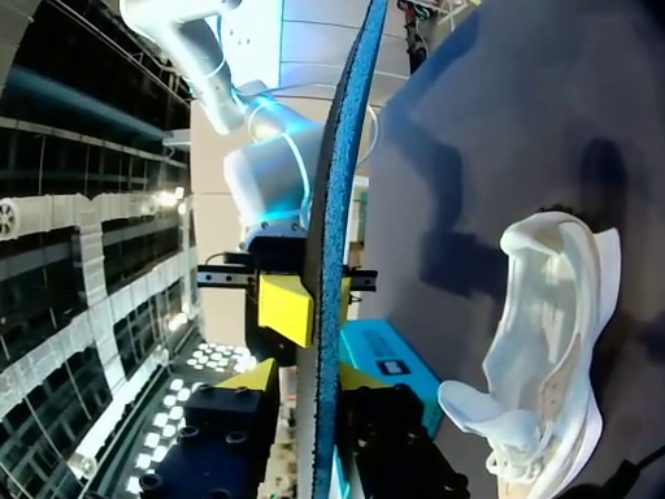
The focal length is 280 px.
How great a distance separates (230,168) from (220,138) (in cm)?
186.8

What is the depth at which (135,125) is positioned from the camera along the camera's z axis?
14.531 ft

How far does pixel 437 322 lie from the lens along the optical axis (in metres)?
0.467

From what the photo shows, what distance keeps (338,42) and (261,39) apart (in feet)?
2.634

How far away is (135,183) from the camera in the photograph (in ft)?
17.194

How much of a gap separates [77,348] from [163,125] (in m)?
5.711

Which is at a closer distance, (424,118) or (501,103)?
(501,103)

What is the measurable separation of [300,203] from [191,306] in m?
8.348

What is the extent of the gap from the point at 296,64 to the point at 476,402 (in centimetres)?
227.3

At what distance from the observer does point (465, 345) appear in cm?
37.1

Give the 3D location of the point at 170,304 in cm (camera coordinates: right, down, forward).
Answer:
(-476.8, 164.0, 703.2)

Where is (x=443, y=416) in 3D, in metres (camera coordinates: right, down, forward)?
(0.199, 0.282, 0.382)

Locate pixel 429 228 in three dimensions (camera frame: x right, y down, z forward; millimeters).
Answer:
(195, -43, 527)

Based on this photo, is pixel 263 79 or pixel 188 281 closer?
pixel 263 79

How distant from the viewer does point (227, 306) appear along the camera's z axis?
8.019 feet

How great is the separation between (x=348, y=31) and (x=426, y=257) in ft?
7.572

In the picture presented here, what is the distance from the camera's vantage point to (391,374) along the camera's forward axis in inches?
17.42

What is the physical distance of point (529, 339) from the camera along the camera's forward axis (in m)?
0.185

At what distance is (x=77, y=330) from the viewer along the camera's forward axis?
3.373 metres

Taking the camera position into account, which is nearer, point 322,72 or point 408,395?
point 408,395

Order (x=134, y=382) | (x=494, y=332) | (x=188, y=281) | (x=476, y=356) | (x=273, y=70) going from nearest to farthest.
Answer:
(x=494, y=332) < (x=476, y=356) < (x=273, y=70) < (x=134, y=382) < (x=188, y=281)

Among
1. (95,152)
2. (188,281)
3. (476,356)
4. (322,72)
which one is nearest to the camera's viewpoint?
(476,356)

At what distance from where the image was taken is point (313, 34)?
1.801 metres
